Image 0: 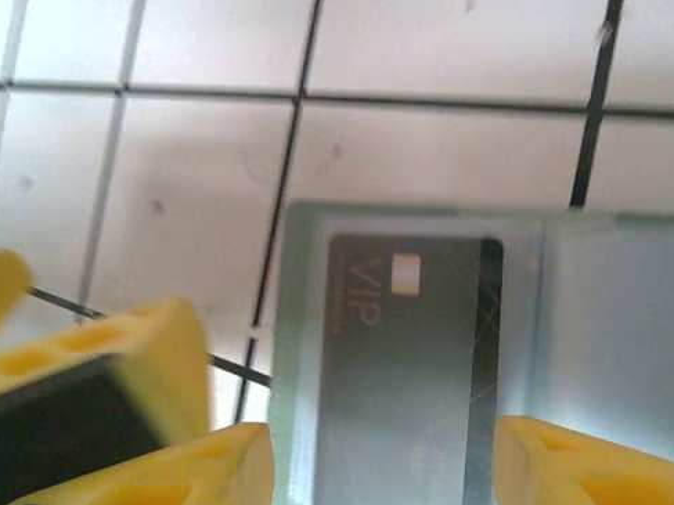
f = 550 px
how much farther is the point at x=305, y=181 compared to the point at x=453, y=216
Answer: 0.031 m
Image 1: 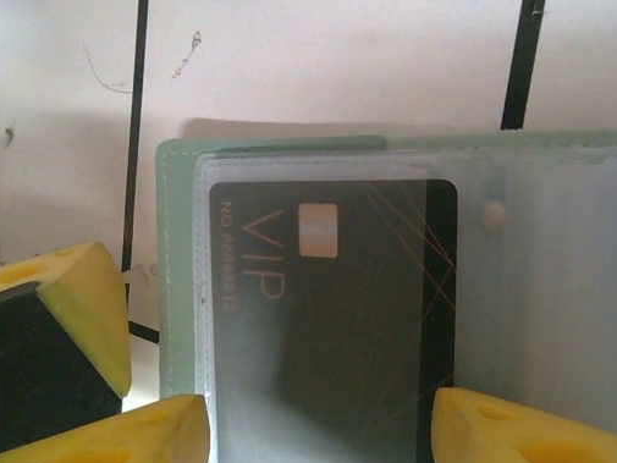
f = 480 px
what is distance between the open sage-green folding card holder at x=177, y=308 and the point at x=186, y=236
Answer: 0.020 m
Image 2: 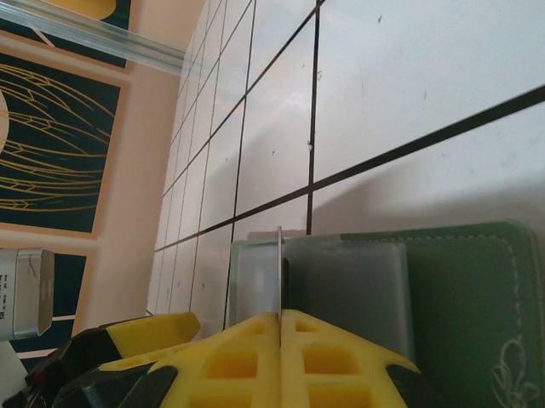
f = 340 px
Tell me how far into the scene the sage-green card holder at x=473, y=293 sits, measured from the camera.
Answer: 0.078 m
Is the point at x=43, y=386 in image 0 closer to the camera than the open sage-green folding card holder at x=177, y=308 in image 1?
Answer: yes
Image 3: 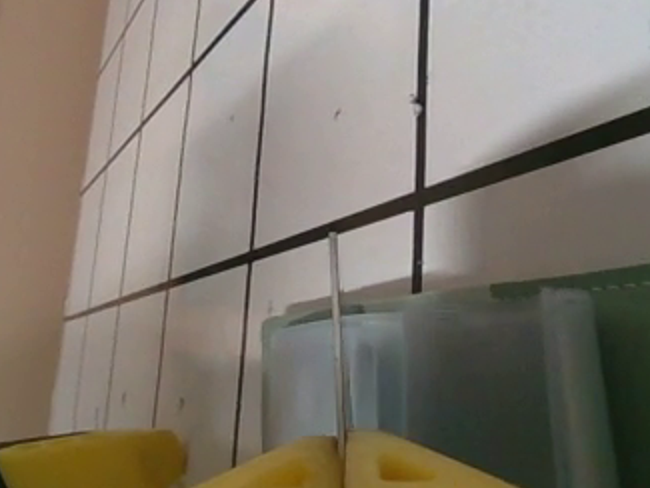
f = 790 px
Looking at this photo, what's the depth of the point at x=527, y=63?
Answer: 0.139 m
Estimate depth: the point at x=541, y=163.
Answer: 0.132 m
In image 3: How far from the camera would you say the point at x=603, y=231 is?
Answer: 0.118 m
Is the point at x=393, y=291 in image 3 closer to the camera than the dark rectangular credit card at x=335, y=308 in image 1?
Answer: no
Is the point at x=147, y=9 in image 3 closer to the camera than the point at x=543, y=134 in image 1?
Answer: no
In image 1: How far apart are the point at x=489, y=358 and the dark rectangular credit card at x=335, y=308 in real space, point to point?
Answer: 0.032 m
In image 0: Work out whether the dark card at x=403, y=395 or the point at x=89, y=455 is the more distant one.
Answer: the dark card at x=403, y=395
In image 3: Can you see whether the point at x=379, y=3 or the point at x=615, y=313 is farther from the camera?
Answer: the point at x=379, y=3
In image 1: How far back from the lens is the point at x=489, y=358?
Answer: 0.091 m
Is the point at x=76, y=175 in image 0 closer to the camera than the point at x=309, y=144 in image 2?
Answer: no
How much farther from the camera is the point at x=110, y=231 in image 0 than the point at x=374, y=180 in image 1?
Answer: 0.149 m
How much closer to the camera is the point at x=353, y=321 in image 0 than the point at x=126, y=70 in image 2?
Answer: 0.530 m
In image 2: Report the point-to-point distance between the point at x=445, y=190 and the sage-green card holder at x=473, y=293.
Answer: 0.027 m
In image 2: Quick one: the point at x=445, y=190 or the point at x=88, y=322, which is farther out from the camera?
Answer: the point at x=88, y=322
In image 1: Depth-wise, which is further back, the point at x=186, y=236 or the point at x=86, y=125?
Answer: the point at x=86, y=125
